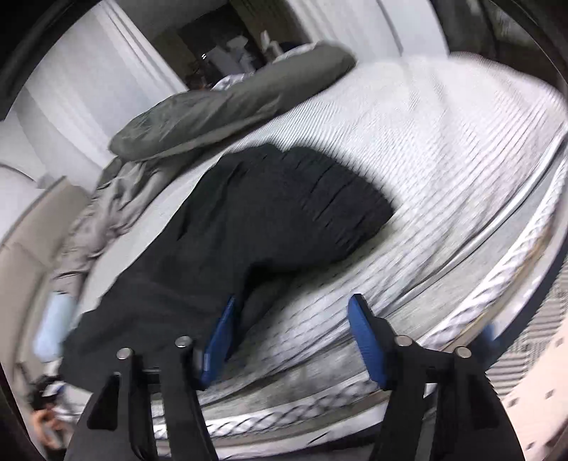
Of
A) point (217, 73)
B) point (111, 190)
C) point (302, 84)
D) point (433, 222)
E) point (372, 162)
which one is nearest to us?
point (433, 222)

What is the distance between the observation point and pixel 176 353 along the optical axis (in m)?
0.068

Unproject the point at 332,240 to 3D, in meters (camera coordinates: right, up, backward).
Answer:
(0.026, 0.000, -0.132)

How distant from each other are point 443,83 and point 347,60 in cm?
48.4

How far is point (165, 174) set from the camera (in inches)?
27.55

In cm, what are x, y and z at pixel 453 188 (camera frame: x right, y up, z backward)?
(12.2, 3.9, -12.7)

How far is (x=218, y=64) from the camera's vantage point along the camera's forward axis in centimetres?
287.5

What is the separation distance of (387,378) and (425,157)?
18.2 cm

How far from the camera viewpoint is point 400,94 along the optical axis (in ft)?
0.867

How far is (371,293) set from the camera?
12.7 centimetres

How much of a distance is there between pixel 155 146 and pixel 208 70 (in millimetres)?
3806

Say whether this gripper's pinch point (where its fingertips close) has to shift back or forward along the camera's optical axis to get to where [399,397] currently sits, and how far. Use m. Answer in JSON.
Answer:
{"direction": "back", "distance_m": 0.083}

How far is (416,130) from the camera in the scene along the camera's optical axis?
0.190 m

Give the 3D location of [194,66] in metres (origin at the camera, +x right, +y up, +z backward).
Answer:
(-1.775, 3.213, -2.752)

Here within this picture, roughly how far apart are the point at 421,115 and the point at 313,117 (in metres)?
0.222

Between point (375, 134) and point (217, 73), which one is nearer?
point (375, 134)

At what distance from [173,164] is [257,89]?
42.5 centimetres

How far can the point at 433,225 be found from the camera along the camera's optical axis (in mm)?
123

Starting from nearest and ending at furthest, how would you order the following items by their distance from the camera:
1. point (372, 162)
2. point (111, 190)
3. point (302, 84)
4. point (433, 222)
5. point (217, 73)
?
1. point (433, 222)
2. point (372, 162)
3. point (302, 84)
4. point (111, 190)
5. point (217, 73)

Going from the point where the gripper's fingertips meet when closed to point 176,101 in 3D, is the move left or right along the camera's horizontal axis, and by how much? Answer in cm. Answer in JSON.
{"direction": "left", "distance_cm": 47.7}

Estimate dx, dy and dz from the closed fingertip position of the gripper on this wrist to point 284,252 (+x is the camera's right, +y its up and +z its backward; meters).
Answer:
(-0.005, 0.029, -0.008)

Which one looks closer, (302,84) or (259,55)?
(302,84)

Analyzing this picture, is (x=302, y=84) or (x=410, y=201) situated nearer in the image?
(x=410, y=201)

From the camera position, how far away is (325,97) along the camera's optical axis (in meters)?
0.440

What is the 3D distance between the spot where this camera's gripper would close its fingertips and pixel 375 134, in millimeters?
216

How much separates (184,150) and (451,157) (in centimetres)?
67.5

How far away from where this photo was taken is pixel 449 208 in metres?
0.121
